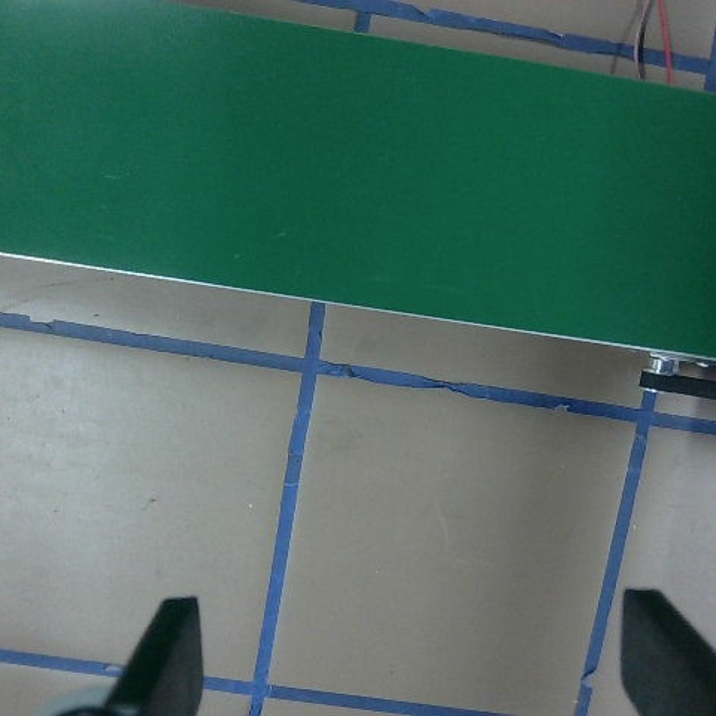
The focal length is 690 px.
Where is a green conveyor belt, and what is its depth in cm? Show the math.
Pixel: (132, 134)
Endpoints: (335, 300), (374, 38)
Size in the image = sqrt((374 - 335)^2 + (300 - 38)^2) = 265 px
Actual size: about 14.7 cm
Depth = focal length * actual size / size in the image = 690 * 14.7 / 265 = 38.3 cm
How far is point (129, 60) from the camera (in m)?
0.383
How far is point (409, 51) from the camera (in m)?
0.385
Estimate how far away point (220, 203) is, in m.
0.392
